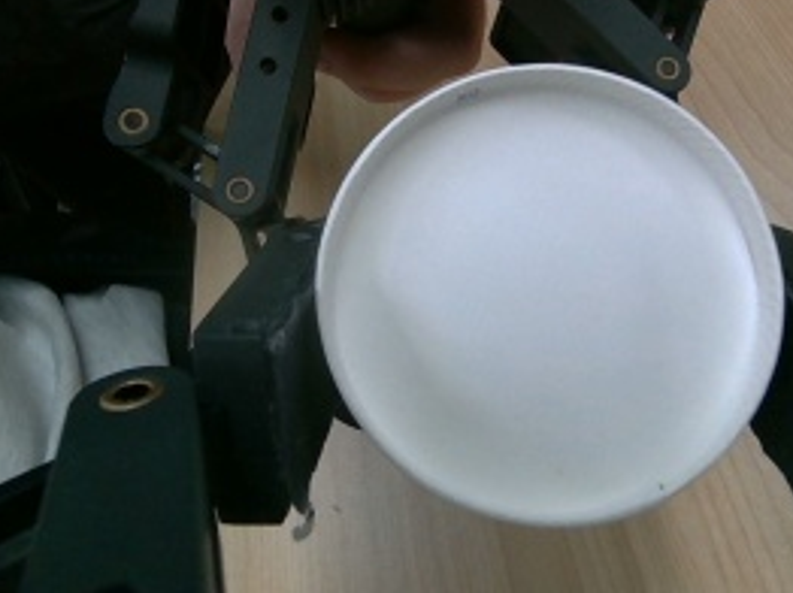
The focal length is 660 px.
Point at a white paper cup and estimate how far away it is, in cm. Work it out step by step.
Location: (552, 267)
Edges: (319, 296), (782, 296)
Span in pixels = 782 - 319 = 463 px
True span ≈ 5.5 cm
Depth = focal length × true span / span in pixels = 660 × 5.5 / 463 = 7.8 cm
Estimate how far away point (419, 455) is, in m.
0.07
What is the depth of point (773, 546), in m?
0.18
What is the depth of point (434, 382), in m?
0.08
